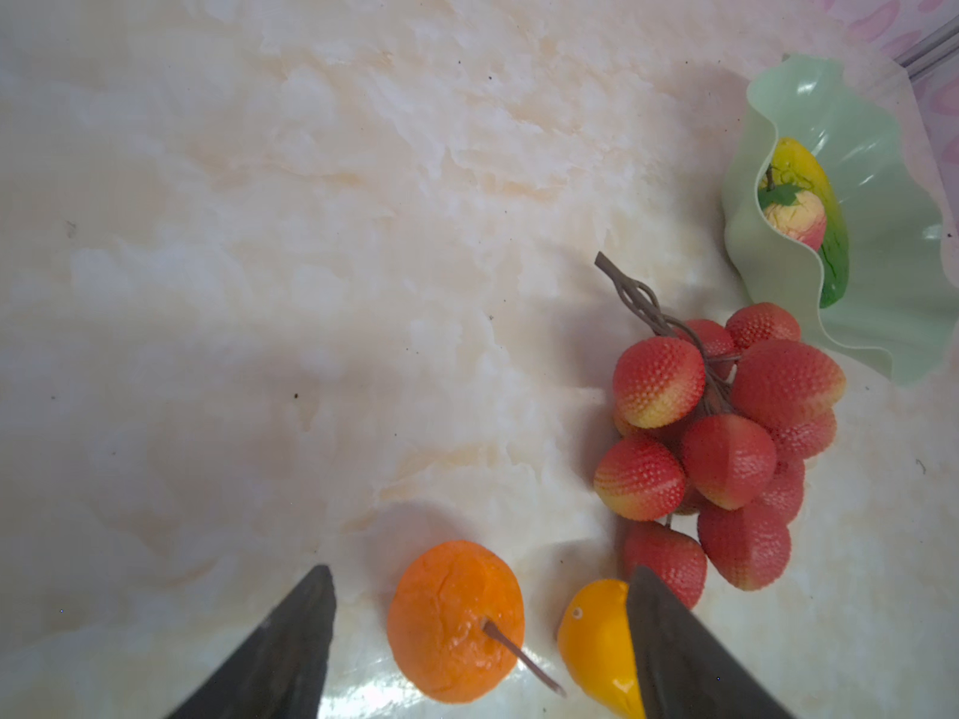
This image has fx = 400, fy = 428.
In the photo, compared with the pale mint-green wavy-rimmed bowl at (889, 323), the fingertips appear lower.
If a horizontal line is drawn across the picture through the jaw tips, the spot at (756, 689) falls below it.
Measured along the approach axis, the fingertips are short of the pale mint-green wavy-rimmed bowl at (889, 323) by 0.22 m.
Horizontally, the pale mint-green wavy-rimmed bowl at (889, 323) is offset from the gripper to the right.
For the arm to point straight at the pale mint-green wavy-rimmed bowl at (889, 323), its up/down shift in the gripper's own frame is 0.03 m down.
